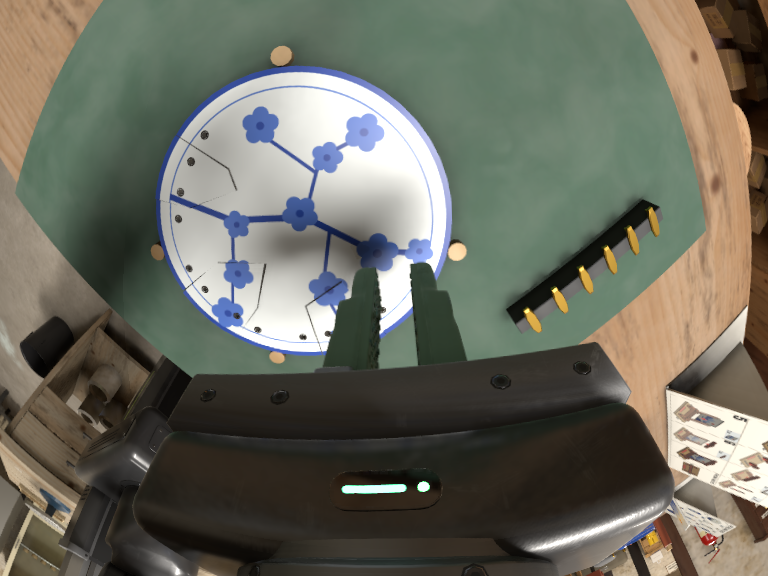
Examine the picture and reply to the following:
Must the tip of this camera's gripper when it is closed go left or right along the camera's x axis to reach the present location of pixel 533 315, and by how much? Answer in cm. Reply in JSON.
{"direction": "right", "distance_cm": 9.7}

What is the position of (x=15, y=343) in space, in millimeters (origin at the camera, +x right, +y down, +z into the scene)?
(-2548, 384, 1238)

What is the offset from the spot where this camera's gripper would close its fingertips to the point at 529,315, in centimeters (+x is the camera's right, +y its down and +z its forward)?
(9.3, 2.1, 4.6)

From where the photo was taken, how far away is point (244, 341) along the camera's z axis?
0.778ft

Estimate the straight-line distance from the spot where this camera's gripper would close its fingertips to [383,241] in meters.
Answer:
0.04

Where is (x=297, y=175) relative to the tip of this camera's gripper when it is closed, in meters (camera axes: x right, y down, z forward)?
(-0.054, -0.060, 0.010)

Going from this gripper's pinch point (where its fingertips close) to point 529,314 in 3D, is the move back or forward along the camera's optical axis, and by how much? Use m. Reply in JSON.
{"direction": "forward", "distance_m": 0.046}

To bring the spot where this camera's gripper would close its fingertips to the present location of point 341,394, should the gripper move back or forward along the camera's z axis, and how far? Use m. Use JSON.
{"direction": "back", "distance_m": 0.092}

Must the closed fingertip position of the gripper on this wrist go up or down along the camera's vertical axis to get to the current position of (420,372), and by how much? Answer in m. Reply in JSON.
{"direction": "down", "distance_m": 0.022}

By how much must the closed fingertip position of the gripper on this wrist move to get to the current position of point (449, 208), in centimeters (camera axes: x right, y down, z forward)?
(3.3, -4.4, 2.4)

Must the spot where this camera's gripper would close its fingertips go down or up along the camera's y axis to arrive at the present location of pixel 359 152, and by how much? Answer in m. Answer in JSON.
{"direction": "up", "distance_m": 0.071}

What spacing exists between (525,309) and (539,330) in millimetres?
23

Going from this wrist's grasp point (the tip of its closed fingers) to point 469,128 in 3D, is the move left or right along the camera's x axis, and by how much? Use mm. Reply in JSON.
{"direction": "right", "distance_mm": 44}

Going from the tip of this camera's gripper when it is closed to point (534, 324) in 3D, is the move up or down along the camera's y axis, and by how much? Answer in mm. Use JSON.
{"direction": "down", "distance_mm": 28}

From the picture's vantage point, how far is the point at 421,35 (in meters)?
0.15

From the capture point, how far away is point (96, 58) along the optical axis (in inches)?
4.92

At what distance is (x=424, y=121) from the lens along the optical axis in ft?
0.56

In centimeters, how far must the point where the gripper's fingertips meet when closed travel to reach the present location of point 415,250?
4.3
